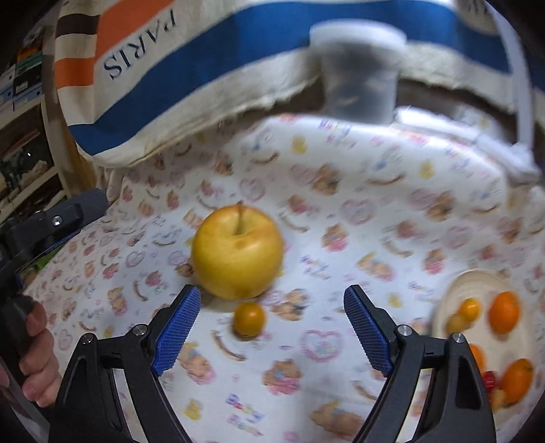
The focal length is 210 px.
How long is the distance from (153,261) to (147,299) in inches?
2.54

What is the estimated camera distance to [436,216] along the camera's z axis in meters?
0.175

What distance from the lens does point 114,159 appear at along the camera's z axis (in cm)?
22.8

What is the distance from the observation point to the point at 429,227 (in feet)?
0.608

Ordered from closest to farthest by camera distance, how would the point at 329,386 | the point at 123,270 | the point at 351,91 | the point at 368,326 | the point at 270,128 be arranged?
the point at 368,326
the point at 329,386
the point at 351,91
the point at 270,128
the point at 123,270

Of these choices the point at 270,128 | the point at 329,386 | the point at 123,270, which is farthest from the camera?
the point at 123,270

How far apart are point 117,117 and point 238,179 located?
0.676ft

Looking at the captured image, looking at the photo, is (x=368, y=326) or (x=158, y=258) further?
(x=158, y=258)

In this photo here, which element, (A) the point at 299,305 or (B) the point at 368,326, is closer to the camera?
(B) the point at 368,326

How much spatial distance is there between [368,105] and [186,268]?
0.271 m

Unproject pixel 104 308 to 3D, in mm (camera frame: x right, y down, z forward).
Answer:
(-210, 98, 184)

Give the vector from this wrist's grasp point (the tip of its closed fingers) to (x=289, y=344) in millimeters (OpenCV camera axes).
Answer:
(13, 63, 32)

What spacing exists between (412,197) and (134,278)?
341 millimetres

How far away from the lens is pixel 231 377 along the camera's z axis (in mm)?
139

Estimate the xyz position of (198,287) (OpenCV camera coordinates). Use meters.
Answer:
(-0.081, 0.064, 0.215)

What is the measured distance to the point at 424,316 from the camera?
0.160m

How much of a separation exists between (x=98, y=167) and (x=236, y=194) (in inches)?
15.28

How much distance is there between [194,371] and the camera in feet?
0.463

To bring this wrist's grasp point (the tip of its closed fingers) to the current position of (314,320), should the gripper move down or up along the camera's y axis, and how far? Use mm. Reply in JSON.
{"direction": "down", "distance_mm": 48}

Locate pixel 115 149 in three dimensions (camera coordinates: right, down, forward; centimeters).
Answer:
(-22.8, -11.6, 22.4)

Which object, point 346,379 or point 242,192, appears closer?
point 346,379

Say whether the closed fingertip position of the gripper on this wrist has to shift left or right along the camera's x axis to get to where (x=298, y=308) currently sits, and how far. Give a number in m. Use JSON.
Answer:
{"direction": "right", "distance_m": 0.024}

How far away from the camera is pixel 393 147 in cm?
16.1

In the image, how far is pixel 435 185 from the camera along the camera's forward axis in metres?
0.158

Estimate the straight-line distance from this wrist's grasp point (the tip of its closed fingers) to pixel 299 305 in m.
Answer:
0.078

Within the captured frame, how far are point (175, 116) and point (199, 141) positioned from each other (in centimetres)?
5.9

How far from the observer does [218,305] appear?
19.6 centimetres
